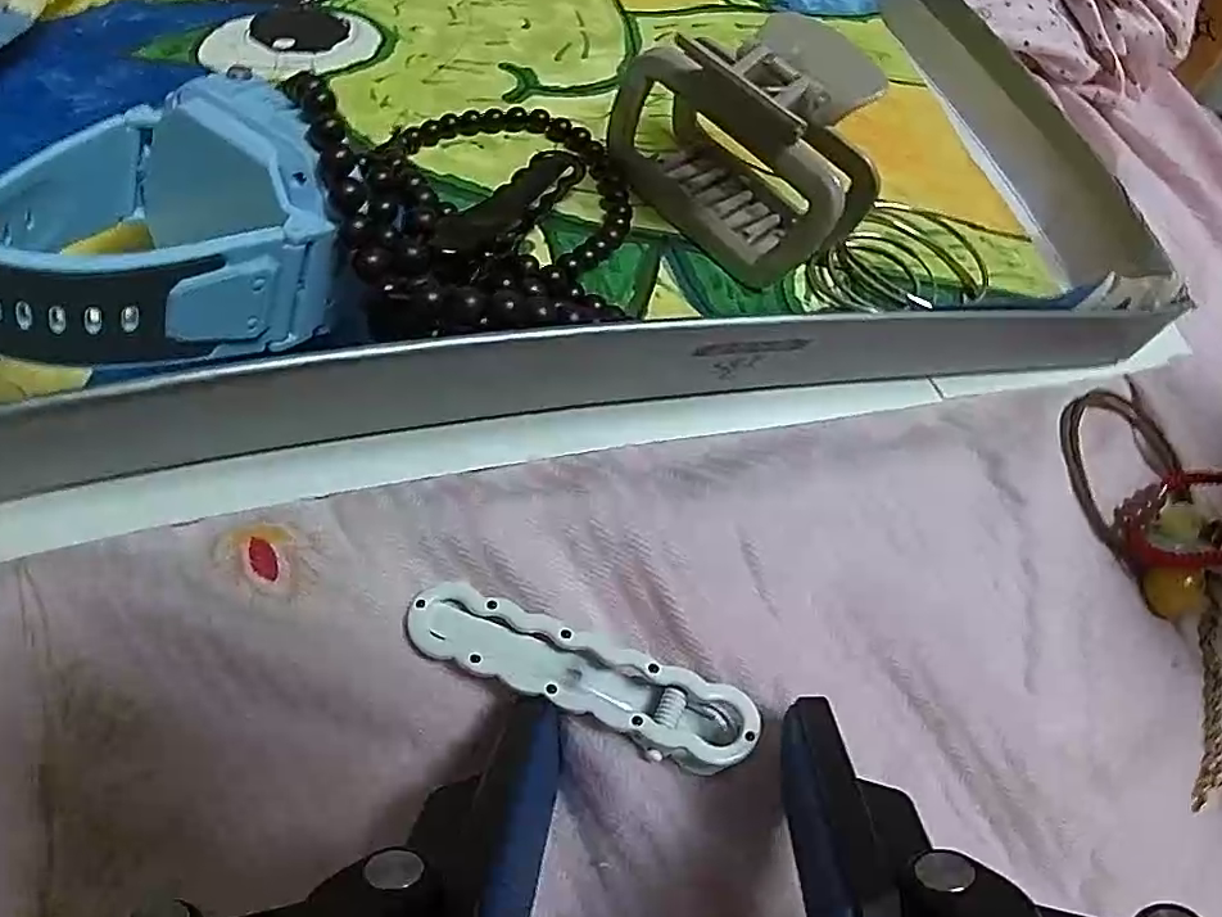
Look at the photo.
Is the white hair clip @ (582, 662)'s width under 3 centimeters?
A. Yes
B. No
A
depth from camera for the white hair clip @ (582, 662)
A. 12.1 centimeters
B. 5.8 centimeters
A
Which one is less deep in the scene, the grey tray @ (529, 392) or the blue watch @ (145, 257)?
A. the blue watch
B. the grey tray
A
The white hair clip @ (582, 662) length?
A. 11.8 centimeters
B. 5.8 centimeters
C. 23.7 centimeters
B
